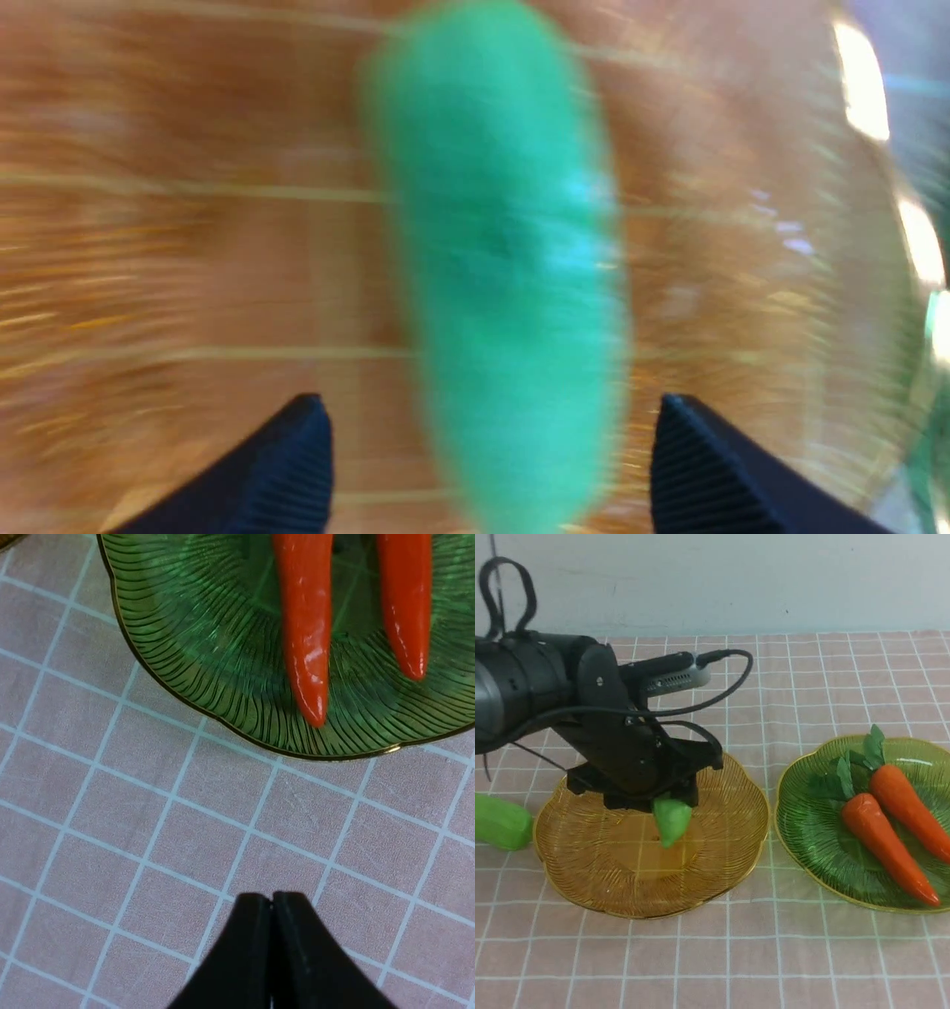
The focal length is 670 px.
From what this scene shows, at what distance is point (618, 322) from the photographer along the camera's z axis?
0.589 feet

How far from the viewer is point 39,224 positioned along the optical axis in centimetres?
13.9

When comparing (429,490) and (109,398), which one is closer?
(109,398)

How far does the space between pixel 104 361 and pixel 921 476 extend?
24.9 centimetres

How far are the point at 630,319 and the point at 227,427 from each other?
10.4 centimetres

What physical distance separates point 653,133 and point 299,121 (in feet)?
0.29

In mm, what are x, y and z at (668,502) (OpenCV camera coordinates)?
(31, 37, 109)

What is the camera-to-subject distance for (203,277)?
0.15m

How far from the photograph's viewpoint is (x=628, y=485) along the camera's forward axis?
187 mm

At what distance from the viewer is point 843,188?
196 millimetres

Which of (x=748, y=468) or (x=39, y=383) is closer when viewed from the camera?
(x=748, y=468)

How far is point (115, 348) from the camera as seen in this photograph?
149mm

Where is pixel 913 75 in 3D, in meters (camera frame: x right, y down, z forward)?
(0.127, -0.058, 0.195)

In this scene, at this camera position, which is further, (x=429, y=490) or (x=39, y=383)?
(x=429, y=490)

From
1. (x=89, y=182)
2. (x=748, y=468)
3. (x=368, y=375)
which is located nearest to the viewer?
(x=748, y=468)

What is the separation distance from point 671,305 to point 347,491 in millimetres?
97

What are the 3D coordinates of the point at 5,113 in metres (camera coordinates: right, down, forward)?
(-0.092, -0.031, 0.130)

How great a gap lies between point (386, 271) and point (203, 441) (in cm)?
5.8

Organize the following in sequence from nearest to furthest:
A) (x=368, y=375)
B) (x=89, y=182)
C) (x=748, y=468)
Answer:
(x=748, y=468) → (x=89, y=182) → (x=368, y=375)

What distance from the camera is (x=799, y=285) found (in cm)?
19.6

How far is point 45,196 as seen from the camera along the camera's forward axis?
138mm

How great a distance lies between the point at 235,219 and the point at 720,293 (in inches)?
5.04

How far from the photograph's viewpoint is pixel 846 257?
200 mm
